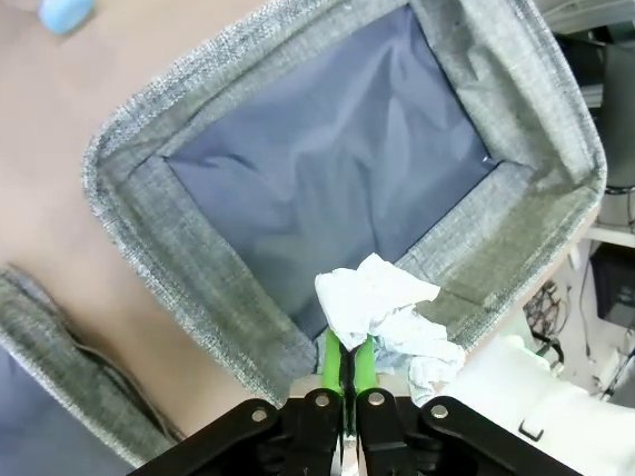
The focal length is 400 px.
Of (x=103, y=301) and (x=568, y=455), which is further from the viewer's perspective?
(x=568, y=455)

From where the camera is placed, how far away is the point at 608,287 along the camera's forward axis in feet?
5.61

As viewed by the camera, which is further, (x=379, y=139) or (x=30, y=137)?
(x=379, y=139)

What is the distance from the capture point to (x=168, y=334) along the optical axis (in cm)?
24.9

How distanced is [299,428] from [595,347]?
2.48 m

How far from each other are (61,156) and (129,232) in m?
0.09

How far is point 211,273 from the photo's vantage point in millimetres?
241

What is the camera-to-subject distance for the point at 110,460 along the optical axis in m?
0.24

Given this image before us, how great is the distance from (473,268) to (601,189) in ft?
0.39

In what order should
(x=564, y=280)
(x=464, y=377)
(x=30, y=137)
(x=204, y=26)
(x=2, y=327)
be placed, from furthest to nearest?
(x=564, y=280) > (x=464, y=377) > (x=204, y=26) > (x=30, y=137) > (x=2, y=327)

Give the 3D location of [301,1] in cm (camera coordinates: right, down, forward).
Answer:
(-0.8, -11.8, 17.7)

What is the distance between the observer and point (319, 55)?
0.810ft

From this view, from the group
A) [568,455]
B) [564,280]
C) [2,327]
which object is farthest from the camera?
[564,280]

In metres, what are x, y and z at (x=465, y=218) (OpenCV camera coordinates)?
(0.119, -0.016, 0.309)

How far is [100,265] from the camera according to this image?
227 millimetres

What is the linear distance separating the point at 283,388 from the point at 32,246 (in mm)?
190

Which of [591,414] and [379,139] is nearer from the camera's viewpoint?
[379,139]

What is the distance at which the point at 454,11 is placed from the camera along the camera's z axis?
9.29 inches

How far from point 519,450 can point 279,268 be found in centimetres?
20.0

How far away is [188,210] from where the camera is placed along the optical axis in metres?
0.23

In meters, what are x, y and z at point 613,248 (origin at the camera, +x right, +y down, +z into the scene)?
(1.495, 0.043, 1.649)

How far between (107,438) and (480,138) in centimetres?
33.6

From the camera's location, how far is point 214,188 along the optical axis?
0.24 m
